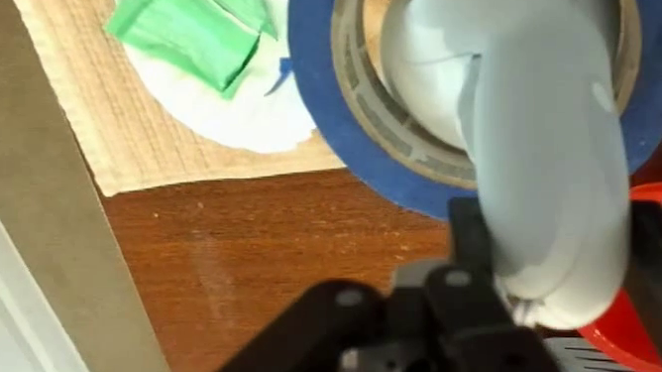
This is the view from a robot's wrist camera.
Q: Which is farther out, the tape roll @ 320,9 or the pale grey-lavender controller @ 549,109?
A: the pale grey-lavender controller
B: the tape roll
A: B
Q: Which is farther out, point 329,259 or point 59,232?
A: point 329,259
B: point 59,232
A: B
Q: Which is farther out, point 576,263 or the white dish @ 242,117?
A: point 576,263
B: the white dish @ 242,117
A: B
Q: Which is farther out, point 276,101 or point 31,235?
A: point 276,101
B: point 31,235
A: B
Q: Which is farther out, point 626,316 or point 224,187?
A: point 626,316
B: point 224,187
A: B
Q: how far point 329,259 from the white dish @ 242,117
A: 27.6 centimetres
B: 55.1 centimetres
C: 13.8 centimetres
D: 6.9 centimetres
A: C
